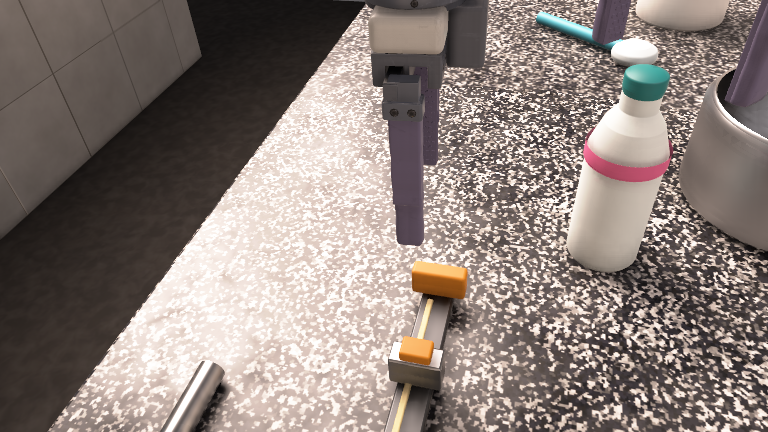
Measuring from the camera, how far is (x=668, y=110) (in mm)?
688

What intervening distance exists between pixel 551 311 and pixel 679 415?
0.115 m

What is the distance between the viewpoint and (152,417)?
1.362 feet

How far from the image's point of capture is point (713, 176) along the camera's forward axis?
0.514 m

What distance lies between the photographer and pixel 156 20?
248.4 cm

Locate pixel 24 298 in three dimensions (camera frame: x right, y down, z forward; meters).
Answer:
(-1.041, 0.239, 1.677)

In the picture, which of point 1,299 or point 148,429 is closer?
point 148,429

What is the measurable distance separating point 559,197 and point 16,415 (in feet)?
4.660

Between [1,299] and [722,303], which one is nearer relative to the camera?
[722,303]

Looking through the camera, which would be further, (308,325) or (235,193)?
(235,193)

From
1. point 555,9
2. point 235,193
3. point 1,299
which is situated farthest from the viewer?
point 1,299

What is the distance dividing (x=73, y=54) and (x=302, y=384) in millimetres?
2069

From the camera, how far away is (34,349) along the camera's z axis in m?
1.535

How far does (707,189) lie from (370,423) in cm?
36.7

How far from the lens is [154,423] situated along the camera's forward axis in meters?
0.411

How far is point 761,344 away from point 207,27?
10.386 feet

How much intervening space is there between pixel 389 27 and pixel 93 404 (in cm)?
34.4

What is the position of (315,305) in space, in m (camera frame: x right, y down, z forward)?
(-0.058, 0.075, 0.487)

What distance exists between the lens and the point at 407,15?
0.296 meters

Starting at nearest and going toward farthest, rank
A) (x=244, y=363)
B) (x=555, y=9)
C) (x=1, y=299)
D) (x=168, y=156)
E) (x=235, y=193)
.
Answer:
(x=244, y=363) → (x=235, y=193) → (x=555, y=9) → (x=1, y=299) → (x=168, y=156)

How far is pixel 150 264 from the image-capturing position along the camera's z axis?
5.765ft

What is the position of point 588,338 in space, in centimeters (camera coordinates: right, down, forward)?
(15.8, 9.5, 44.7)

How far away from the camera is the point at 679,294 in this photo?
0.476 m
